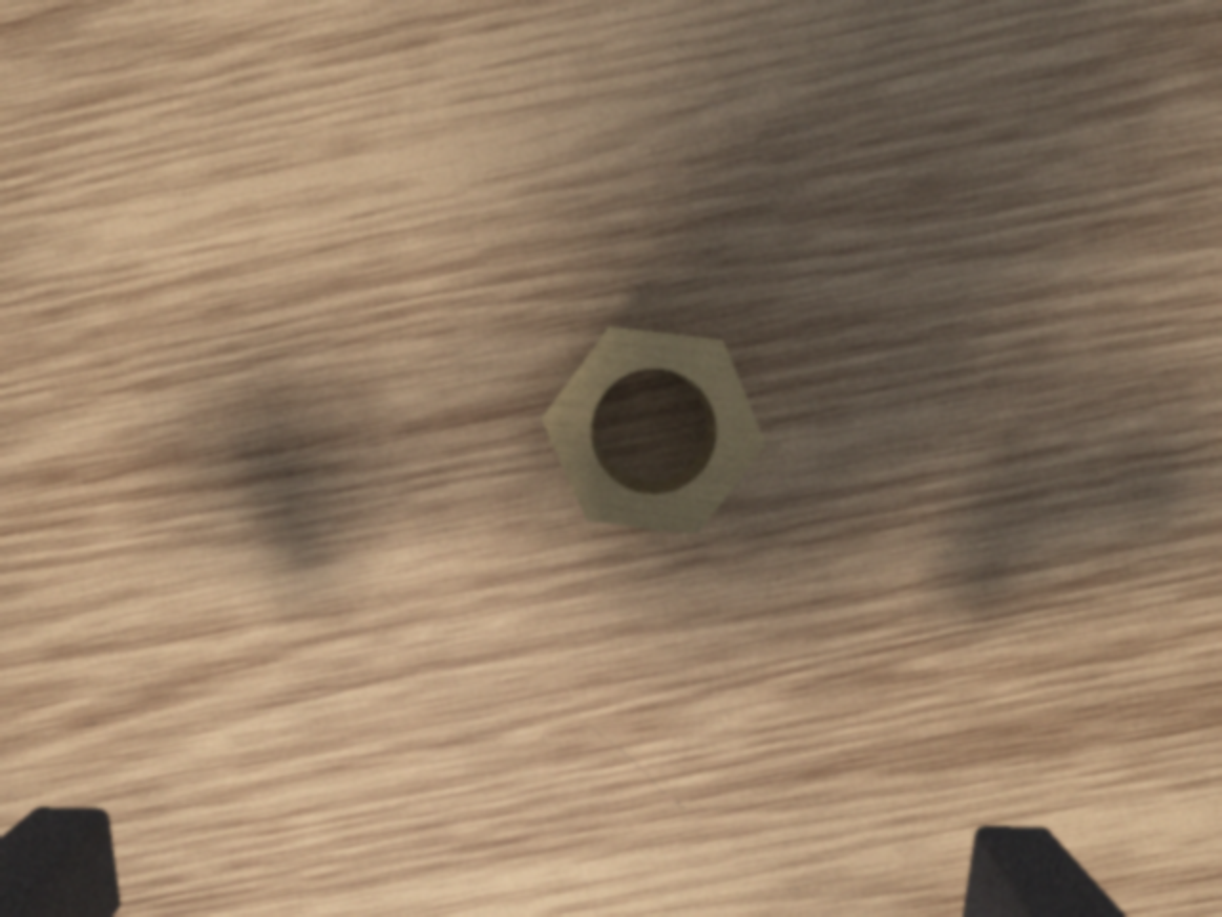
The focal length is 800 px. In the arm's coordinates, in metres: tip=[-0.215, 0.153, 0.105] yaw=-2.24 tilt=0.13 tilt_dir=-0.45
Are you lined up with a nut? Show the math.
Nut: pixel (692, 484)
Spot straight below the gripper: (571, 703)
Gap right in the picture ≈ 0.020 m
Gap up in the picture ≈ 0.045 m
Picture right, in the arm's axes = (cos(yaw), sin(yaw)) = (cos(-2.24), sin(-2.24)) = (-0.620, -0.784)
Picture up, in the arm's axes = (-sin(yaw), cos(yaw)) = (0.784, -0.620)
Move = gap right × picture right + gap up × picture up = 0.020 × (-0.620, -0.784) + 0.045 × (0.784, -0.620) = (0.023, -0.044) m
Target = tip + move = (-0.215, 0.153) + (0.023, -0.044) = (-0.192, 0.109) m
Distance to move = √(0.023² + (-0.044)²) = 0.050 m
Lined up (within 0.02 m)? 0.050 ≥ 0.02, so no
